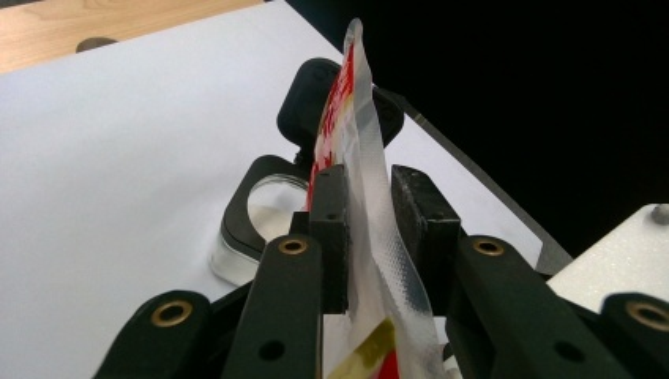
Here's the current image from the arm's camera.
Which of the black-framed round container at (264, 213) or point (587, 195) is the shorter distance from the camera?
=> black-framed round container at (264, 213)
